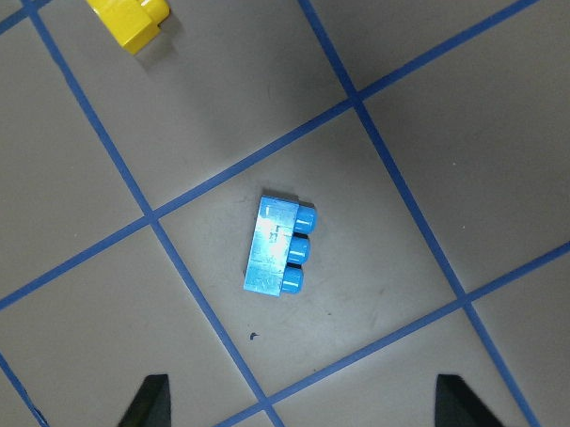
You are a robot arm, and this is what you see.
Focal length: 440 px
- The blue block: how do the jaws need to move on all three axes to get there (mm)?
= 6 left, 34 up and 265 forward
